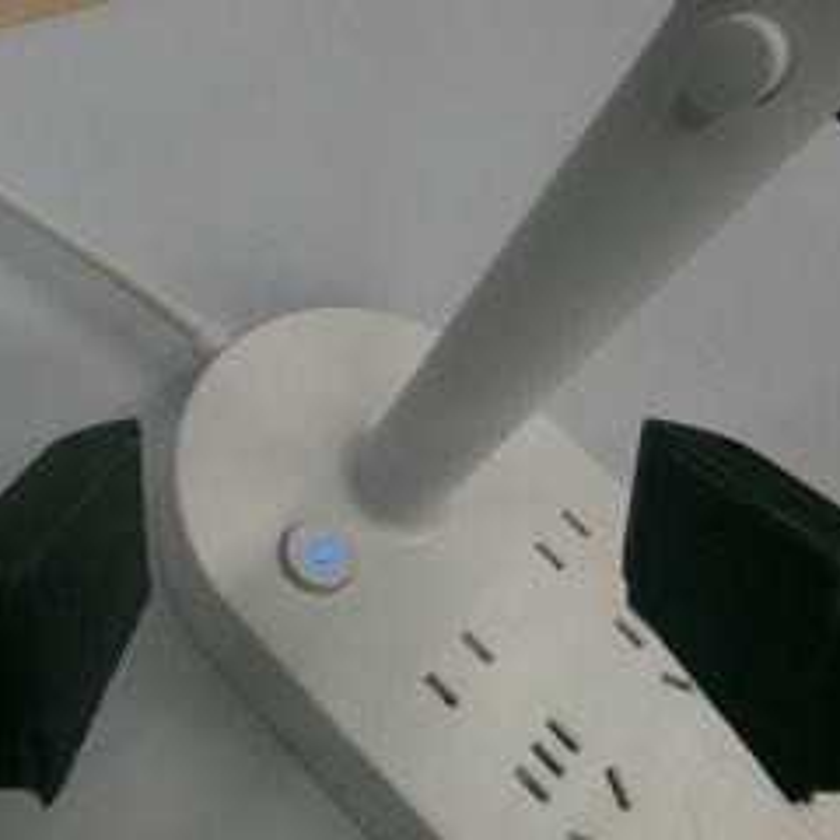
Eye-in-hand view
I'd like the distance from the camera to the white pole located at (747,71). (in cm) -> 7.7cm
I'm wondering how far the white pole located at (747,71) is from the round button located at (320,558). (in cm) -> 10.9cm
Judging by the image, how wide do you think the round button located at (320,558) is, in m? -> 0.014m
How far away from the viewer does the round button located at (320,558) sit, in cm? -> 15.4cm
